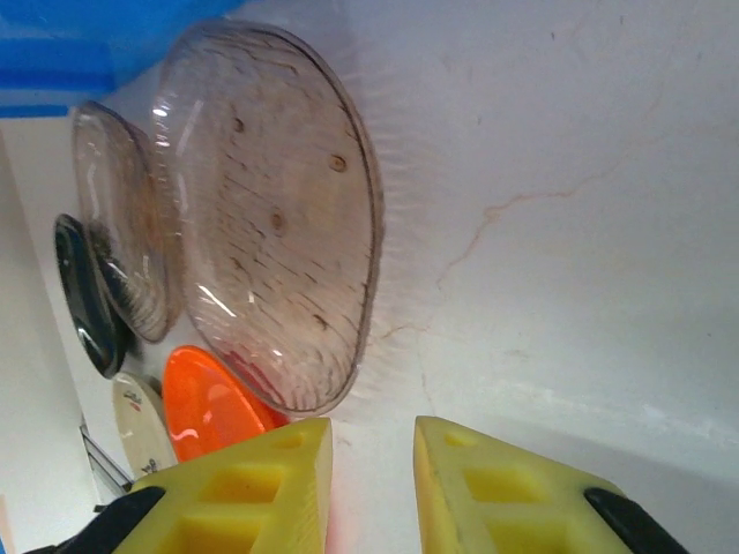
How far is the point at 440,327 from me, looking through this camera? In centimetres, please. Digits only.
14.3
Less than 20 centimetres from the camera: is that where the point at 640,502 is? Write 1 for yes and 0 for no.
1
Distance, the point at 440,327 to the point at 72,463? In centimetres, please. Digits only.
77.3
